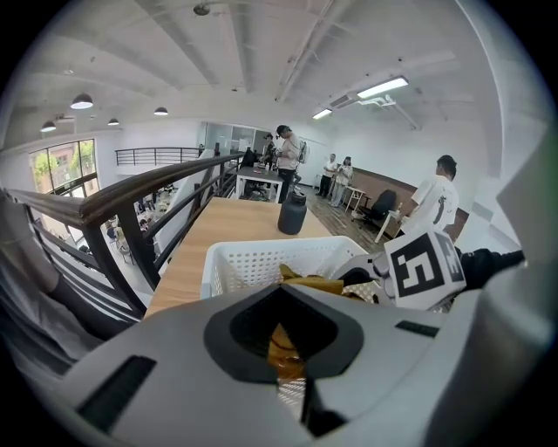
### Say the depth of the spot at pixel [257, 147]. Reply in plain English.
It's 5.85 meters away.

### So which is further, the spot at pixel [195, 296] or the spot at pixel [327, 126]? Reply in plain English.
The spot at pixel [327, 126] is the farther one.

### Depth reading at the spot at pixel [221, 168]? Reply in plain English.
1.49 meters, roughly.

### Given the spot at pixel [246, 139] and the spot at pixel [170, 214], return the one closer to the camera. Reply in plain English.
The spot at pixel [170, 214] is the nearer one.

### Depth estimate for the spot at pixel [305, 187], please. Reply in plain English.
5.62 meters from the camera.

### How far does the spot at pixel [305, 187] sit from the spot at pixel [195, 296]? Reply in plain English.
My estimate is 5.75 meters.

### What's the spatial distance between the spot at pixel [257, 147] and the spot at pixel [170, 214]? Reply in plain English.
roughly 6.37 meters

